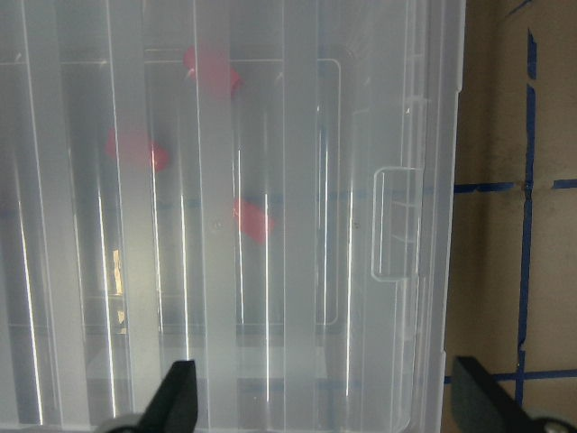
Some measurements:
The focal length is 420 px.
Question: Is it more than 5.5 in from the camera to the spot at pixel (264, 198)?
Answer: yes

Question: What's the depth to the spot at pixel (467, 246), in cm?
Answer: I'd say 49.4 cm.

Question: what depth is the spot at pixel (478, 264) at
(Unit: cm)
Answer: It's roughly 49.7 cm from the lens.

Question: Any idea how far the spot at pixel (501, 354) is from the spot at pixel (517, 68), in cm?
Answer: 34.0 cm or so.

